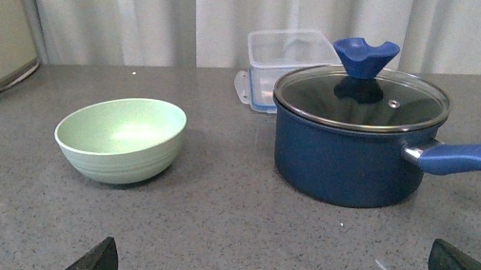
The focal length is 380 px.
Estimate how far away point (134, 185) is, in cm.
39.2
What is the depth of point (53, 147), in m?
0.466
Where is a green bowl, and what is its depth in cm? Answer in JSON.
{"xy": [118, 142], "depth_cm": 44.5}
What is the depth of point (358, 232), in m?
0.327
